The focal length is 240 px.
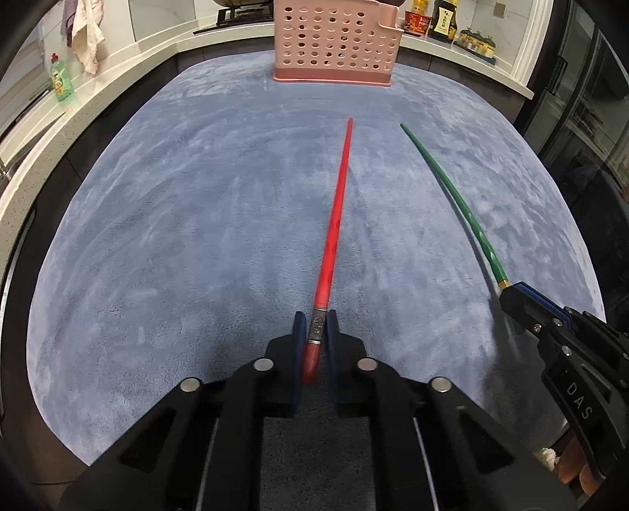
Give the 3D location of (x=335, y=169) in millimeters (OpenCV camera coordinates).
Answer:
(16, -68, 184)

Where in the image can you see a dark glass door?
(589, 118)

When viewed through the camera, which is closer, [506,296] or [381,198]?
[506,296]

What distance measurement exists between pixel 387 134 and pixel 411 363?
213 mm

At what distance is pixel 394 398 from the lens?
0.061 metres

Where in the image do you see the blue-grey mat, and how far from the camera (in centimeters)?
(177,236), 14.4 centimeters

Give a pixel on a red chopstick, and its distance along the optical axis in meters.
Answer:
(335, 220), 0.157 meters

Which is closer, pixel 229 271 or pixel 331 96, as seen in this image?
pixel 229 271

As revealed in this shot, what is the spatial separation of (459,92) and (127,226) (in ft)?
1.969

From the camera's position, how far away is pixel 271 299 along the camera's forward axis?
0.426 feet

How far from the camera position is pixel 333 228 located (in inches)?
6.03

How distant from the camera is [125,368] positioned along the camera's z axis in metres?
0.099

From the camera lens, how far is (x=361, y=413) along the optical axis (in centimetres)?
6.6

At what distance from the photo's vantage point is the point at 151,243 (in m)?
0.141

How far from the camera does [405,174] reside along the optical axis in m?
0.190

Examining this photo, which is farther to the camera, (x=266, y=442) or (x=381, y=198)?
(x=381, y=198)

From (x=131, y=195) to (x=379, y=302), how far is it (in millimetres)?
214

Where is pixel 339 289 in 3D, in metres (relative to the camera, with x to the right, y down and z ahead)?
(0.014, 0.020, 0.136)

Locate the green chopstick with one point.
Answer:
(453, 188)

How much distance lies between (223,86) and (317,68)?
0.454 ft

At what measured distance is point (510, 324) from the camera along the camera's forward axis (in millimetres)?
128
